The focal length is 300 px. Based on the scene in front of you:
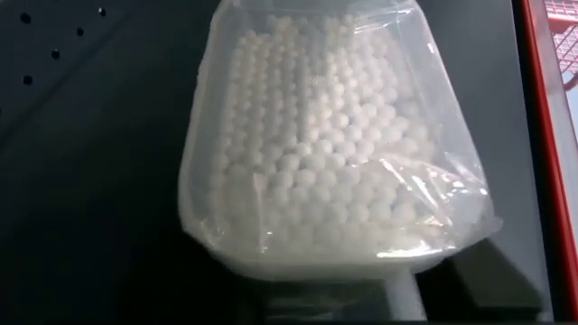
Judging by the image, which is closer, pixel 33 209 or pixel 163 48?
pixel 33 209

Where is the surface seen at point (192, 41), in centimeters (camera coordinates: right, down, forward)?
(-6.7, -9.1, 20.9)

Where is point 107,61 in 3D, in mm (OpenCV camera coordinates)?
(-121, -72, 196)

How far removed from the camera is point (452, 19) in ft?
0.632

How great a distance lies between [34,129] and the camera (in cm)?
16.8

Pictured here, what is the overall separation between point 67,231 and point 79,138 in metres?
0.055

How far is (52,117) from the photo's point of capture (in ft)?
0.569

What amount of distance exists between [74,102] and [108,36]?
57 mm

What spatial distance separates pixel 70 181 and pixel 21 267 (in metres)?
0.045

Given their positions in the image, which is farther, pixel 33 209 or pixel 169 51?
pixel 169 51

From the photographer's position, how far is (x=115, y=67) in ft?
0.639

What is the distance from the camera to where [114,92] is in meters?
0.185

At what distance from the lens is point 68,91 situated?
0.183 m

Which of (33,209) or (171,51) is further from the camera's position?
(171,51)

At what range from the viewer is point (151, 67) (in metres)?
0.196

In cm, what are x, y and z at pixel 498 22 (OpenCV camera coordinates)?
(13.6, -9.5, 18.8)

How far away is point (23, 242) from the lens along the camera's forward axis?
0.473ft

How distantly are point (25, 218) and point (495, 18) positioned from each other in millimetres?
296

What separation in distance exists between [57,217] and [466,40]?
25.8 centimetres

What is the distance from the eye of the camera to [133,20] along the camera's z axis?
0.704ft
